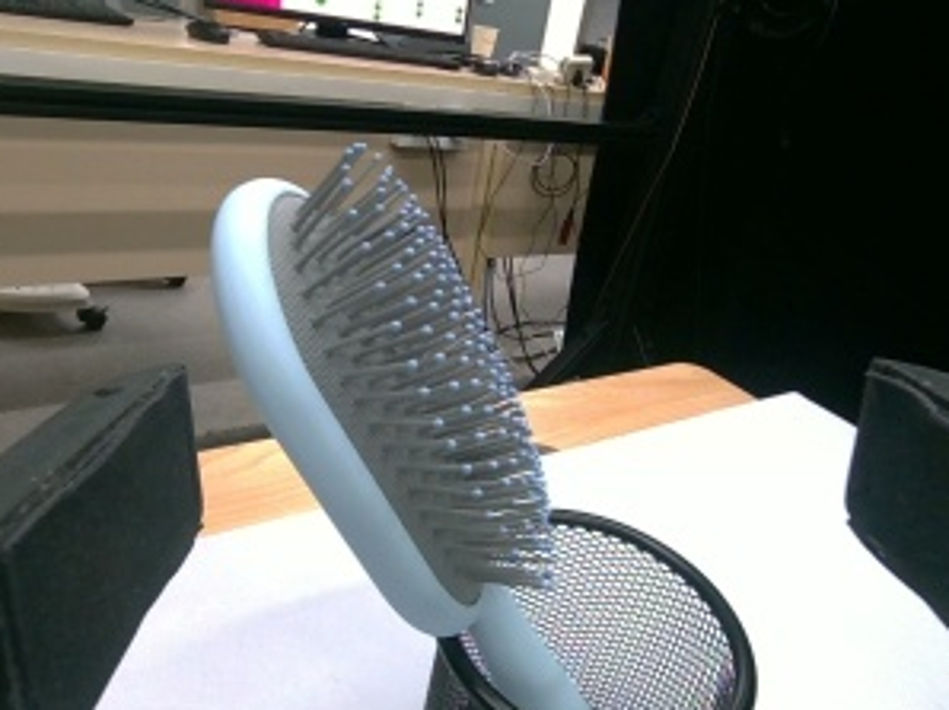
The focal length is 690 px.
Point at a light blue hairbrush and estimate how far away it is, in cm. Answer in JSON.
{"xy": [367, 355], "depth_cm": 12.9}
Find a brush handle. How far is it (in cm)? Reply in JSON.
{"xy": [530, 679], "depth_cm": 17.3}
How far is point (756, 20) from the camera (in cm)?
128.7
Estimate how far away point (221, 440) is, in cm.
141.1
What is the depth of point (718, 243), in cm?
147.5
